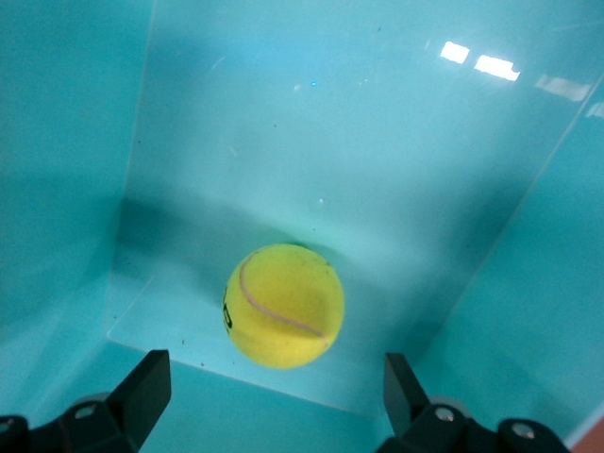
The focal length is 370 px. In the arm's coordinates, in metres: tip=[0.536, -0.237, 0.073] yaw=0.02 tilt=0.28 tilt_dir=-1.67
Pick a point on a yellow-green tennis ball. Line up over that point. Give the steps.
Yellow-green tennis ball: pixel (284, 294)
Where the gripper would land: (281, 349)
Offset right in the picture ≈ 0.001 m
Offset up in the picture ≈ 0.024 m
Picture right, in the arm's axes = (cos(yaw), sin(yaw)) = (cos(0.02), sin(0.02)) = (1.000, 0.020)
Picture up, in the arm's axes = (-sin(yaw), cos(yaw)) = (-0.020, 1.000)
Move = offset right * picture right + offset up * picture up = 0.001 * (1.000, 0.020) + 0.024 * (-0.020, 1.000) = (0.001, 0.024) m
Goal = tip + move = (0.536, -0.237) + (0.001, 0.024) = (0.537, -0.213) m
Distance to move = sqrt(0.001^2 + 0.024^2) = 0.024 m
Already lined up (within 0.02 m)? 0.024 >= 0.02, so no
